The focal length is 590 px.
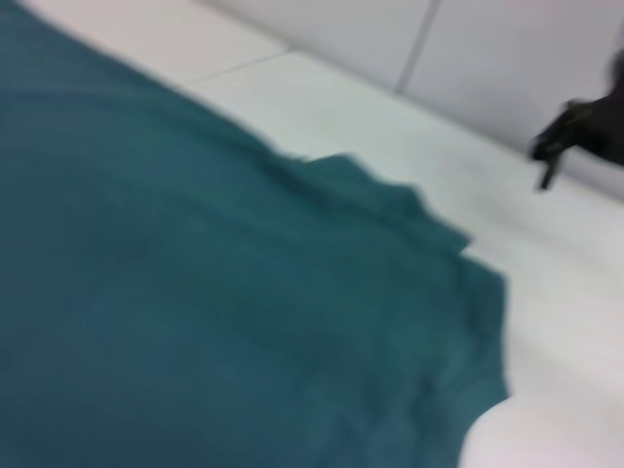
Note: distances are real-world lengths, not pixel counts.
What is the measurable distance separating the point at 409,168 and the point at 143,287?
0.370 metres

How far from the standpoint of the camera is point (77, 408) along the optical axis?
30.8 centimetres

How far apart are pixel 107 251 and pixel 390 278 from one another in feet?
0.720

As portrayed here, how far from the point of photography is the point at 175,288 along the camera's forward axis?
40.0 cm

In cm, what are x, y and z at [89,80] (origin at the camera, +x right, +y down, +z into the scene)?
(-21.4, -15.5, 59.3)

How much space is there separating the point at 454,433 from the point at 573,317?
0.213m

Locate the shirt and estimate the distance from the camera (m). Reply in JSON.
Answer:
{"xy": [196, 323], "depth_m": 0.381}

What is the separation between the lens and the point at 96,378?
1.064 ft

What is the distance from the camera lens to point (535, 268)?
22.56 inches

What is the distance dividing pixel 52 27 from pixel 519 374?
23.29 inches

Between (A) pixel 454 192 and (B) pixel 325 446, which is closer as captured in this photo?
(B) pixel 325 446

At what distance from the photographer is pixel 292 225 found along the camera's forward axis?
50.1 cm

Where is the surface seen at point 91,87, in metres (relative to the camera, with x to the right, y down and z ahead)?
(-0.209, -0.146, 0.583)

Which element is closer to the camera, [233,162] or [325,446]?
[325,446]

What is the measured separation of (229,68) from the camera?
73.6 cm

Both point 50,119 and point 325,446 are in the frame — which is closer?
point 325,446

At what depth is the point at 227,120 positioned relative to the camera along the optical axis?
0.614 m

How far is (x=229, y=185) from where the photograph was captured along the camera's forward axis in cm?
52.0
